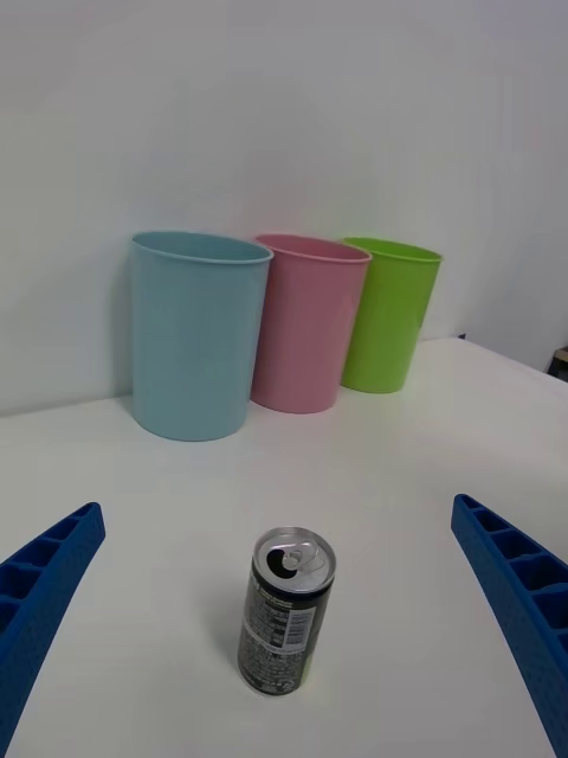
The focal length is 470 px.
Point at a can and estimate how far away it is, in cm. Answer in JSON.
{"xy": [285, 614], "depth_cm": 27.4}
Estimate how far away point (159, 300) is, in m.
0.495
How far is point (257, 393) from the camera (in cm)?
67.7
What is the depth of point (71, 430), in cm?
56.0
